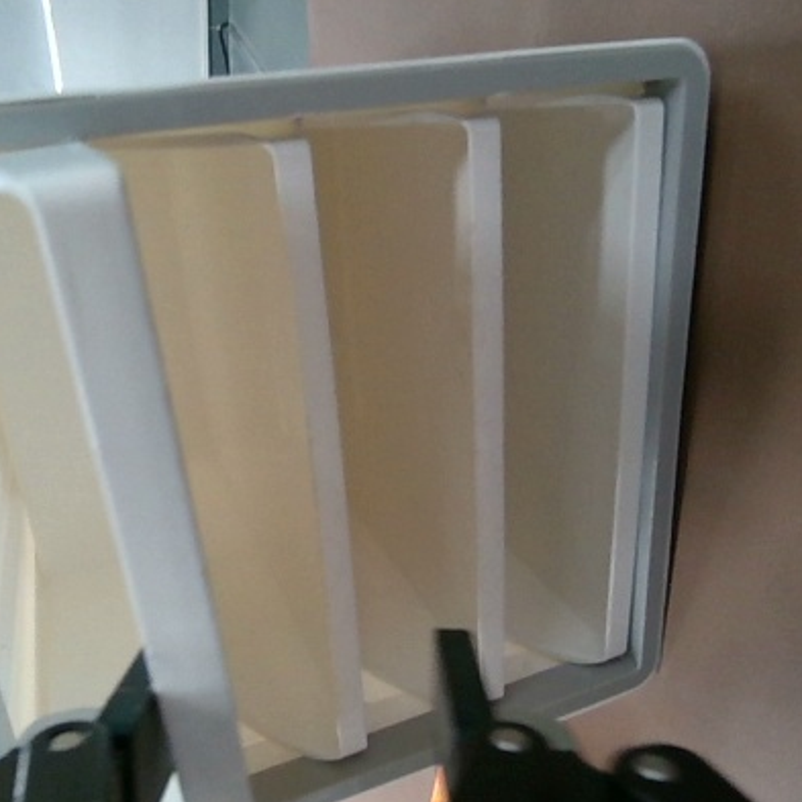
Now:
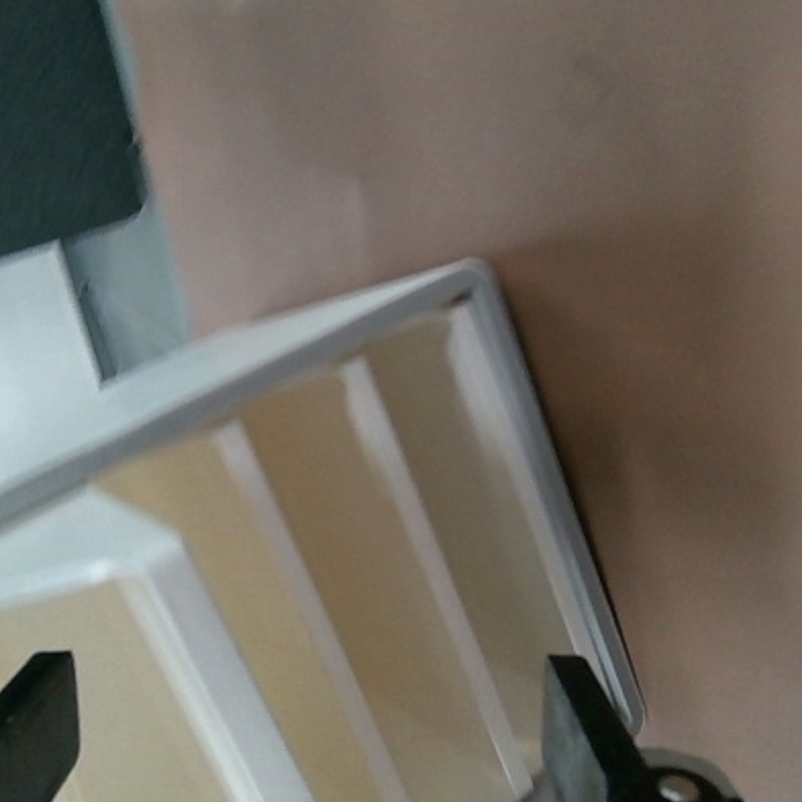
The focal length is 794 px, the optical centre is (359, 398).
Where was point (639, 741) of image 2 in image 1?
[636, 686]
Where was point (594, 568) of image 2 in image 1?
[673, 487]
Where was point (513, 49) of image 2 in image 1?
out of view
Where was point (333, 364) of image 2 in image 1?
[460, 114]
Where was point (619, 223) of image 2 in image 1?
out of view
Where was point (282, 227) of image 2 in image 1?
out of view
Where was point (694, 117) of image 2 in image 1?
out of view
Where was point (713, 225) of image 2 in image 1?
out of view
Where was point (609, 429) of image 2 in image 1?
[778, 326]
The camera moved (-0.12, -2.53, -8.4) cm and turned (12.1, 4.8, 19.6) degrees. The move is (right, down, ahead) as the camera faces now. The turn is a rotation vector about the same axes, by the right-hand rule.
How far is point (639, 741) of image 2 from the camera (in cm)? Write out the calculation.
Same point in image 1: (636, 686)
Lens distortion: small
Corrected for the turn = (636, 686) rotated by (-12.1, -4.8, -19.6) degrees = (699, 768)
Shift in x = 699 - 639 = 60 px
Pixels from centre = 699 - 359 = 340 px
Depth = (focal length * move right - pixels from centre * move ahead) / shift = (794 * (-0.12) - 340 * (-8.4)) / 60 = (-95.28 - (-2856)) / 60 = 2760.72 / 60 = 46.0 cm
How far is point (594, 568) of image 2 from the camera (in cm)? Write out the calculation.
Same point in image 1: (673, 487)
Lens distortion: small
Corrected for the turn = (673, 487) rotated by (-12.1, -4.8, -19.6) degrees = (648, 553)
Shift in x = 648 - 594 = 54 px
Pixels from centre = 648 - 359 = 289 px
Depth = (focal length * move right - pixels from centre * move ahead) / shift = (794 * (-0.12) - 289 * (-8.4)) / 54 = (-95.28 - (-2427.6)) / 54 = 2332.32 / 54 = 43.2 cm
